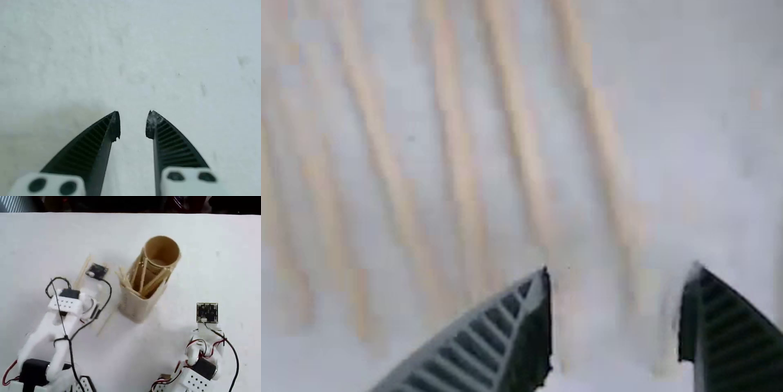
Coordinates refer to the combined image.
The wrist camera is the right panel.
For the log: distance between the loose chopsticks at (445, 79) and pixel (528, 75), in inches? approximately 0.7 inches
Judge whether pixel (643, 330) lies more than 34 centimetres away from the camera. nope
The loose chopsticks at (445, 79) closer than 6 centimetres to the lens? nope
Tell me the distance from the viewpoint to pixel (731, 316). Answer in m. approximately 0.108 metres
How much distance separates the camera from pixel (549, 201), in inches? approximately 5.8 inches
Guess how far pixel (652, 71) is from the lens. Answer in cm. approximately 13.7 centimetres
